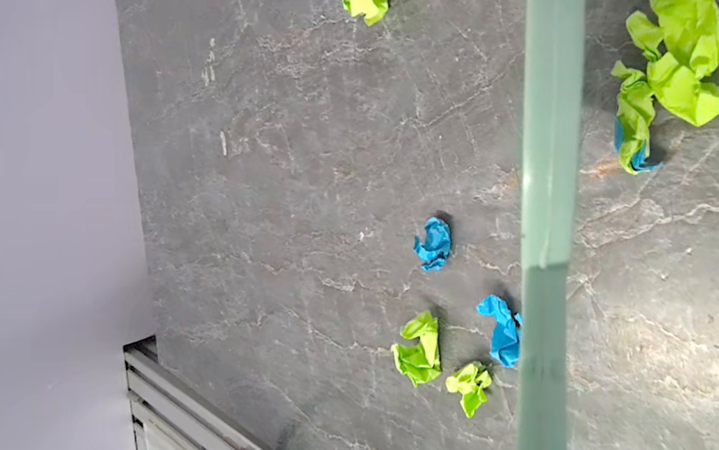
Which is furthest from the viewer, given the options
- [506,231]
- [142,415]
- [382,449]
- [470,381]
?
[142,415]

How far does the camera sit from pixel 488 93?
271 mm

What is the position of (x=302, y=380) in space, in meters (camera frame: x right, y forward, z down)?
(-0.035, 0.462, 0.105)

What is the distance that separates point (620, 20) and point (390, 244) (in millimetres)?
187

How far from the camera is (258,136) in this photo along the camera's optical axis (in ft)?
1.45

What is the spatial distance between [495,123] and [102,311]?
21.59 inches

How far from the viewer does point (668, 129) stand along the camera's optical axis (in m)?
0.20

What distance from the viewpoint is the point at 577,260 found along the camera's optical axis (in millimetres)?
250

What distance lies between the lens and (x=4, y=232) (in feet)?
2.10

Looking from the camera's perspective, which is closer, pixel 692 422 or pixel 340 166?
pixel 692 422

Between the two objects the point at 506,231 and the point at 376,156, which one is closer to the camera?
the point at 506,231

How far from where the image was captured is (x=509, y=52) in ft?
0.84

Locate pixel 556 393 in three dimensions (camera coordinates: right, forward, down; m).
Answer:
(0.032, 0.092, 0.026)

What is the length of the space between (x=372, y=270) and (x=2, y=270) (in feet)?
1.38

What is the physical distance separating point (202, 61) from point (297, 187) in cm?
13.6

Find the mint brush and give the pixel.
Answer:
(546, 129)

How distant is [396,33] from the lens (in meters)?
0.31

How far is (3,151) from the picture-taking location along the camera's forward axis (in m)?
0.62
